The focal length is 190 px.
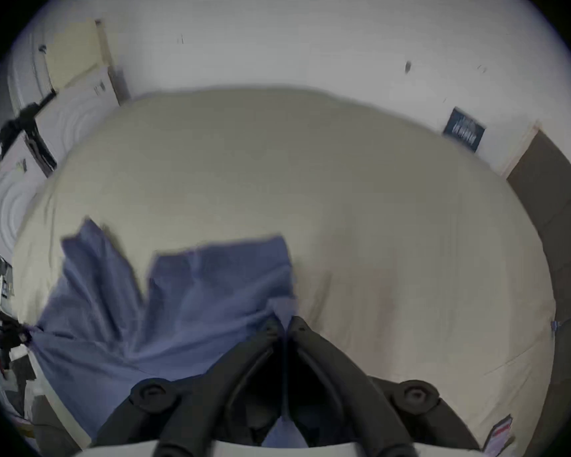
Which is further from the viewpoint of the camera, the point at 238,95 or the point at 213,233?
the point at 238,95

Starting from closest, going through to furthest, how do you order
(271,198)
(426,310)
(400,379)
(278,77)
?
1. (400,379)
2. (426,310)
3. (271,198)
4. (278,77)

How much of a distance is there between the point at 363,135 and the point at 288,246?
0.34 metres

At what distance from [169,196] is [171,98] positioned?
0.68 metres

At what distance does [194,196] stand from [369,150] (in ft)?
1.12

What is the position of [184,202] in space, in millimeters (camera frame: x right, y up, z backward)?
(-149, 39, -254)

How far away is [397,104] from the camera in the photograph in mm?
532

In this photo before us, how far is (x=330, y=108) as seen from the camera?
47.3cm

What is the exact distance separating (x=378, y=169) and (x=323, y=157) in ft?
0.34

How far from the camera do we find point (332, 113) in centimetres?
44.7

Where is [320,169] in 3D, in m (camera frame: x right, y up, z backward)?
(0.058, 0.098, -0.299)

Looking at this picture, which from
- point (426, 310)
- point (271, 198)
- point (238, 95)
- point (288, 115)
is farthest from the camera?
point (238, 95)

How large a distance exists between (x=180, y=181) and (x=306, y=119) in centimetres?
31.9

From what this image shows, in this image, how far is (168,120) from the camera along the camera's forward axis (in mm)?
439

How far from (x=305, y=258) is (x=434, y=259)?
18.7cm

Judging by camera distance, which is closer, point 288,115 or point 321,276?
point 321,276

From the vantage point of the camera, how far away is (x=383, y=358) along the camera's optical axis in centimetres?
14.9

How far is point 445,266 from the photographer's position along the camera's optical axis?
20.3 cm

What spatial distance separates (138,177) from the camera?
29.2 centimetres

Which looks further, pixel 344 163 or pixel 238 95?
pixel 238 95

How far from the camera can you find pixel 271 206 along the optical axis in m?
0.25

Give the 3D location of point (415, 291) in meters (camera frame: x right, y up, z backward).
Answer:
(0.159, -0.076, -0.187)

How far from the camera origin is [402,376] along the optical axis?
134 mm
